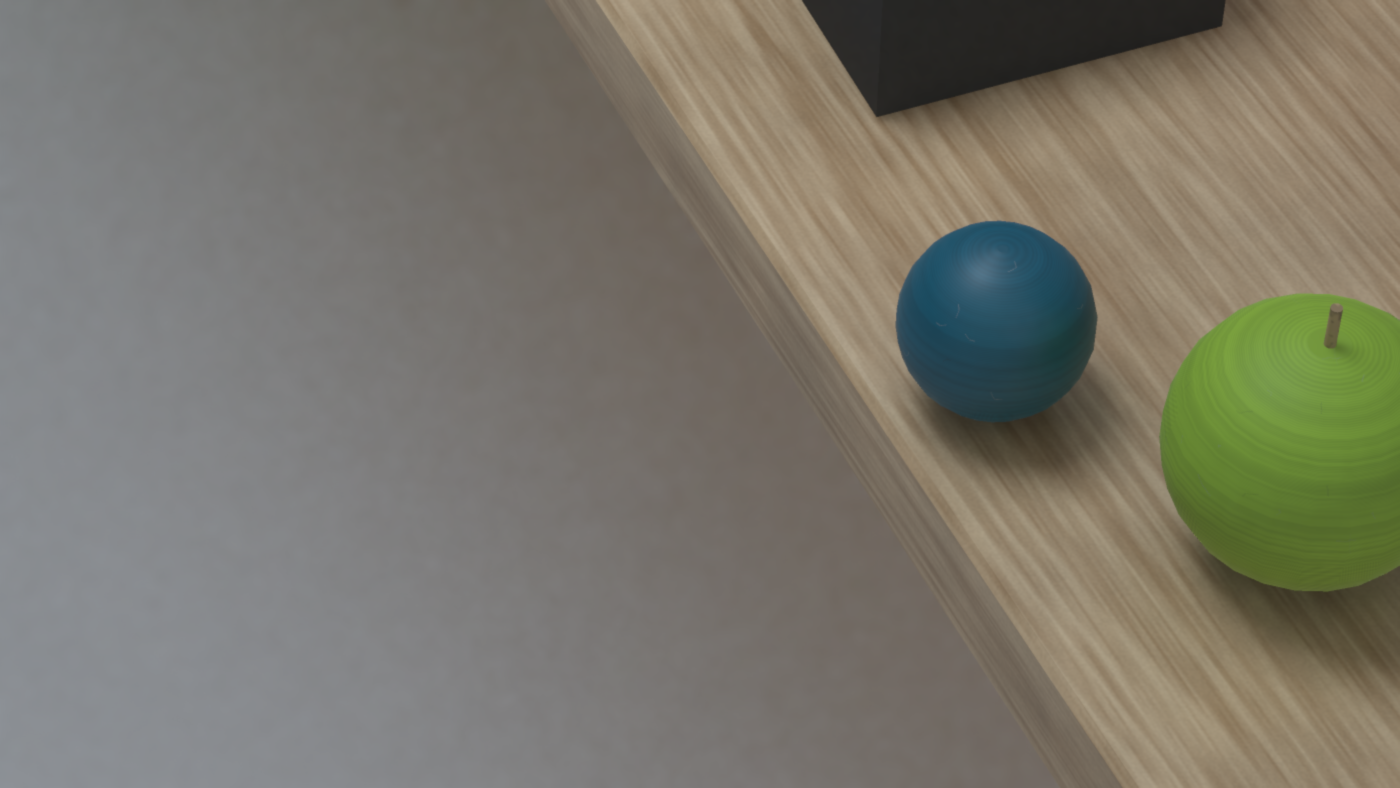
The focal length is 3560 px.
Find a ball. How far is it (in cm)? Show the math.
Pixel: (996, 321)
Edges: (907, 276), (1085, 365)
Apparent size = √((1085 − 907)² + (365 − 276)²) = 199 px
Physical size ≈ 4.2 cm
Depth = focal length × physical size ÷ apparent size = 3560 × 4.2 ÷ 199 = 75.1 cm
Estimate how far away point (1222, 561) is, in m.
0.725
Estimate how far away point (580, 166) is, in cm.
173.4
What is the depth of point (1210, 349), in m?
0.716
